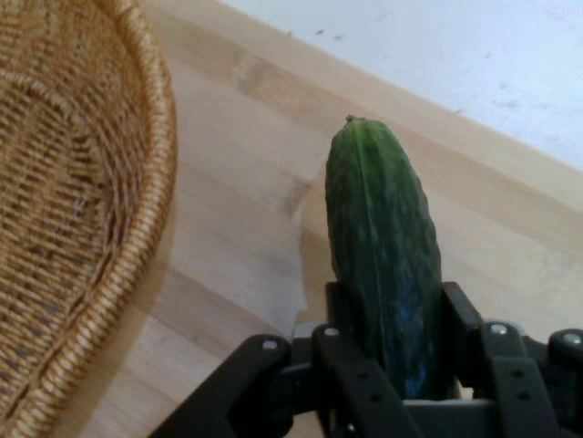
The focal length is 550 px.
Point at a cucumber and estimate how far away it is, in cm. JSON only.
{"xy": [381, 230], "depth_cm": 16.0}
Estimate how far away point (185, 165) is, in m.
0.281
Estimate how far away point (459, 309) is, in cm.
15.1
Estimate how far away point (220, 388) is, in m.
0.115
